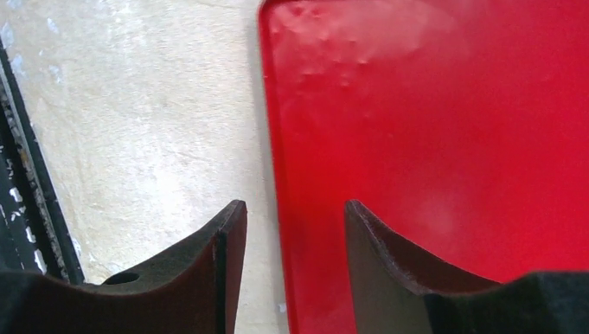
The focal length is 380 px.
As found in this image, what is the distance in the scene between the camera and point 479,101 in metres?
0.189

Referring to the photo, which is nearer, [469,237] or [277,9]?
[277,9]

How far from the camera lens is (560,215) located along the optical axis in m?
0.204

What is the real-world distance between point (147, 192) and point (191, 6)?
92 millimetres

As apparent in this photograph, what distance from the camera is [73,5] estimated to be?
0.555ft

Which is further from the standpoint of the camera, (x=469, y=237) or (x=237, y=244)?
(x=469, y=237)

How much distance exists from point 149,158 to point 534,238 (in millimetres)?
211

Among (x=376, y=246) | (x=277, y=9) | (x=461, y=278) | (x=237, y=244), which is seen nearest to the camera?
(x=461, y=278)

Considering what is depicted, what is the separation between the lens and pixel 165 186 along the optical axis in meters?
0.188

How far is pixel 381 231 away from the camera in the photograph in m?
0.107

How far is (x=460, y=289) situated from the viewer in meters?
0.064

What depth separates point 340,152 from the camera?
7.44 inches

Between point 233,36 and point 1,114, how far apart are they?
0.374ft

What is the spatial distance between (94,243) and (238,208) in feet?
0.336

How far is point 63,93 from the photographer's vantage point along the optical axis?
0.176 m

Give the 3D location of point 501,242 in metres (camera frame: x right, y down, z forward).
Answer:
(0.114, 0.042, 0.205)

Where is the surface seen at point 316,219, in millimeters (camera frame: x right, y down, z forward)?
(12, 27, 195)

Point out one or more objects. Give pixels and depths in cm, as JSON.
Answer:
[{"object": "red lid", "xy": [488, 128], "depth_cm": 19.2}]
